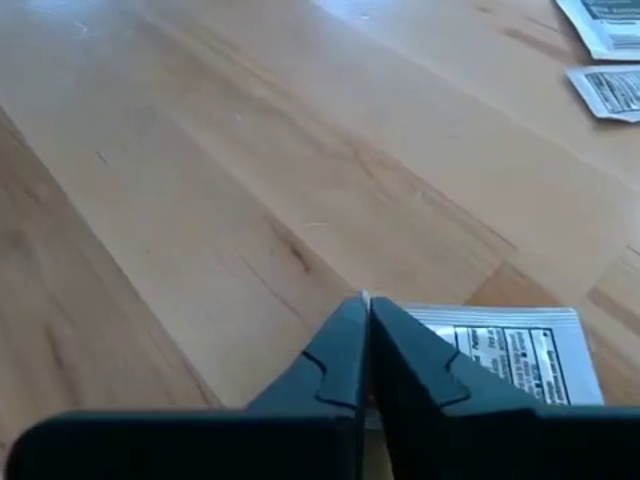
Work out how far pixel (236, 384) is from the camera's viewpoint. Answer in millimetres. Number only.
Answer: 95
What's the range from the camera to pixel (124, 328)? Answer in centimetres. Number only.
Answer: 10.0
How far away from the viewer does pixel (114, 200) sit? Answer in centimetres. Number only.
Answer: 11.9
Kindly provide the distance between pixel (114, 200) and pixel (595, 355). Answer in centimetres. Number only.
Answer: 13.0
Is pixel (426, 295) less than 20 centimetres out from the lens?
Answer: Yes
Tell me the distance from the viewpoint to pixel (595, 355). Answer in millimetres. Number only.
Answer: 103
